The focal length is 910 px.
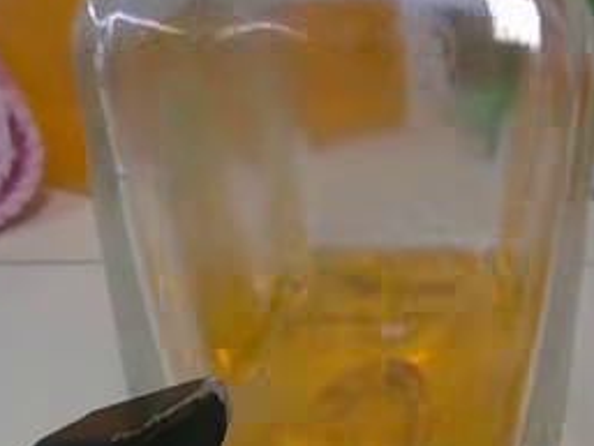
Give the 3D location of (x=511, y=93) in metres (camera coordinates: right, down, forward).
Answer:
(0.026, -0.016, 0.111)

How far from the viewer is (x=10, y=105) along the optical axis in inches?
12.94

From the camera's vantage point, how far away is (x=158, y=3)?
0.11m

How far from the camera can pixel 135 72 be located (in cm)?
11.0

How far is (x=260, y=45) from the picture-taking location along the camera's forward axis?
0.356 feet

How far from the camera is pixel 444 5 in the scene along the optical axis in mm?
108

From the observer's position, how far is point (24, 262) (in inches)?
11.93

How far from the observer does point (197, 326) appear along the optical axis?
0.11 m

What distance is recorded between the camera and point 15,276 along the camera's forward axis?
296mm

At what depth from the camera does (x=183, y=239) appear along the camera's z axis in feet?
0.35
